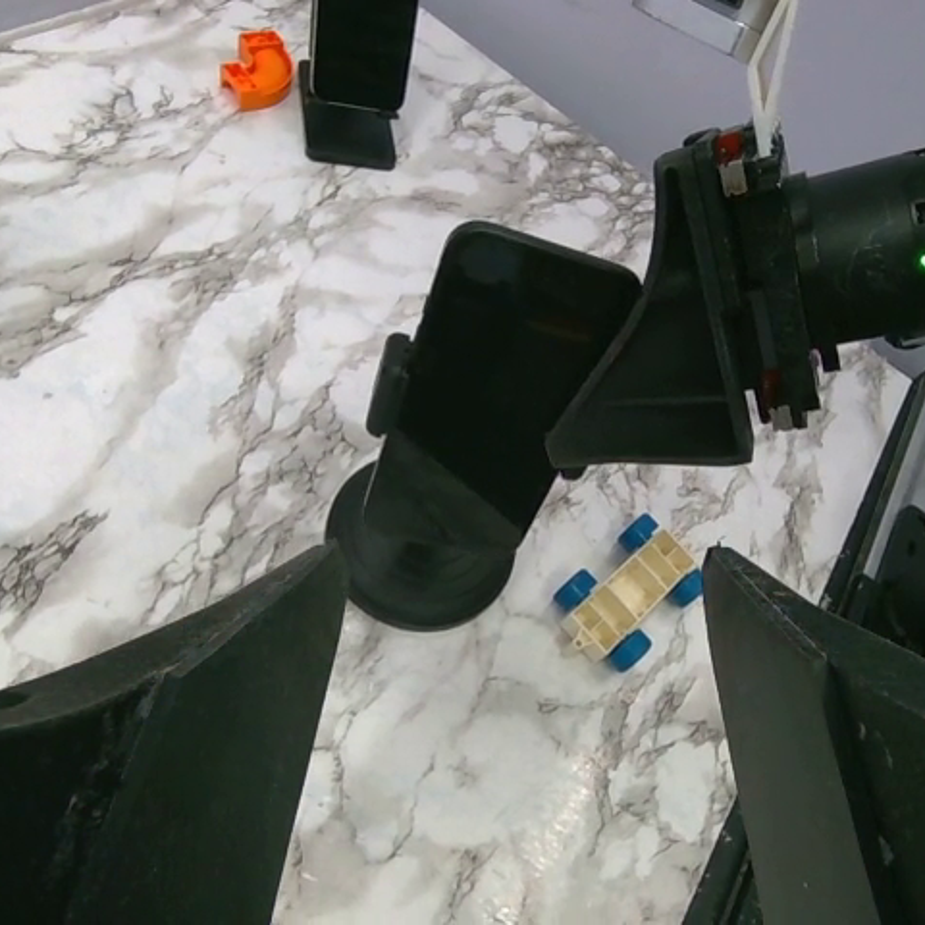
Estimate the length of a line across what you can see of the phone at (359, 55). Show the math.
True size ≈ 7.2 cm
Edge pixels: (311, 55), (411, 55)
Apparent size = 411 - 311 = 100 px
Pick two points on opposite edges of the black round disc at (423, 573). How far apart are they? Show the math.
True size ≈ 10.3 cm
Edge pixels: (330, 514), (481, 610)
Apparent size = √((481 - 330)² + (610 - 514)²) = 179 px
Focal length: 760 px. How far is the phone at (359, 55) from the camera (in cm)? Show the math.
Depth = focal length · true size / apparent size = 760 · 7.2 / 100 = 54.7 cm
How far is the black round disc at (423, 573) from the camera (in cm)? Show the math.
Depth = focal length · true size / apparent size = 760 · 10.3 / 179 = 43.7 cm
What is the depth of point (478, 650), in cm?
43.4
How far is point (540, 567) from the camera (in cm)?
47.4
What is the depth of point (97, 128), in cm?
52.1
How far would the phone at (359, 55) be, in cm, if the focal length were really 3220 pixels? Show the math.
Depth = focal length · true size / apparent size = 3220 · 7.2 / 100 = 231.8 cm
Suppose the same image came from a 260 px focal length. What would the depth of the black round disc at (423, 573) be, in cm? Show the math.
Depth = focal length · true size / apparent size = 260 · 10.3 / 179 = 15.0 cm
